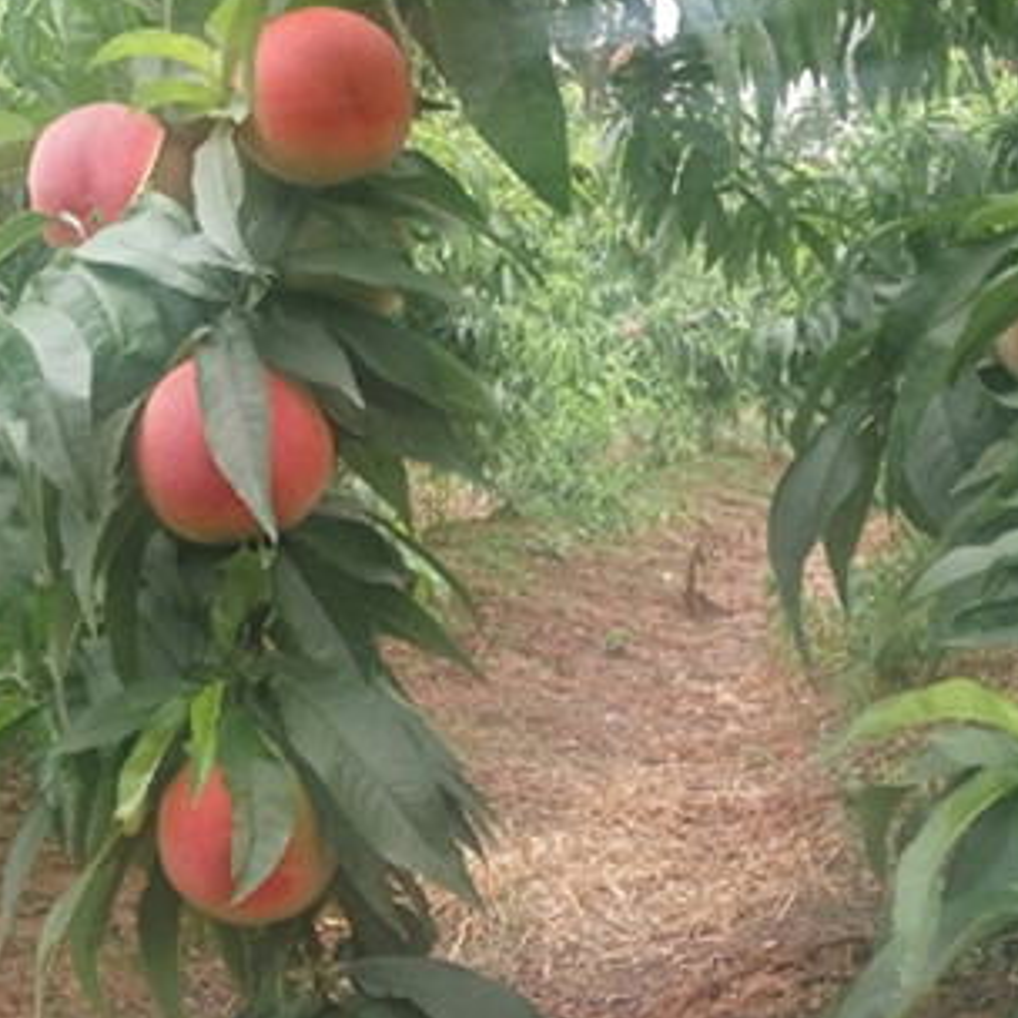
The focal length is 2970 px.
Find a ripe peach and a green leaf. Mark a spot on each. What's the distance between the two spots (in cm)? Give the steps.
Ripe peach: at (199, 470), depth ≈ 116.6 cm
Green leaf: at (497, 31), depth ≈ 109.9 cm
Offset in the image plane ≈ 20.3 cm
Depth offset = 116.6 − 109.9 = 6.7 cm
Distance = √(offset in the image plane² + depth offset²) = √(20.3² + 6.7²) = 21.4 cm
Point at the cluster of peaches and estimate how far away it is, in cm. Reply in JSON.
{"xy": [299, 142], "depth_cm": 117.6}
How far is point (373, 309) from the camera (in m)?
1.255
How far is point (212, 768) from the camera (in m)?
1.192
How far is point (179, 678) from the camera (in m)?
1.230
